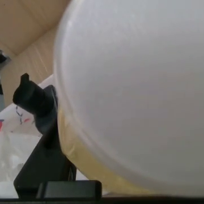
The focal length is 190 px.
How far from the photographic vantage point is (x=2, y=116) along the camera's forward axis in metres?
0.280

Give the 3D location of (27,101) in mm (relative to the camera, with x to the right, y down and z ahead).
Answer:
(-79, -1, 201)

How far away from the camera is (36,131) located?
0.312 m

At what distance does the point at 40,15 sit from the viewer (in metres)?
0.516

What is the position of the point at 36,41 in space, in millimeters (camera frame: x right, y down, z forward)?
(-188, -176, 548)

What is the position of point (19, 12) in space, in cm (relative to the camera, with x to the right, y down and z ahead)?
(-21.6, -23.6, 49.5)

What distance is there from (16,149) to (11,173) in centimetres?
4.4

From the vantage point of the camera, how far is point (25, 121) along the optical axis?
0.296 m

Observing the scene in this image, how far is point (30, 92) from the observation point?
7.95 inches

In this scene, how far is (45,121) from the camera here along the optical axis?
0.216 meters

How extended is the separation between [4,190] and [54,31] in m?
0.454

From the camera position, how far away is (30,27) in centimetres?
52.7

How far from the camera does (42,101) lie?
21.2 cm

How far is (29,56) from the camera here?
51.6cm
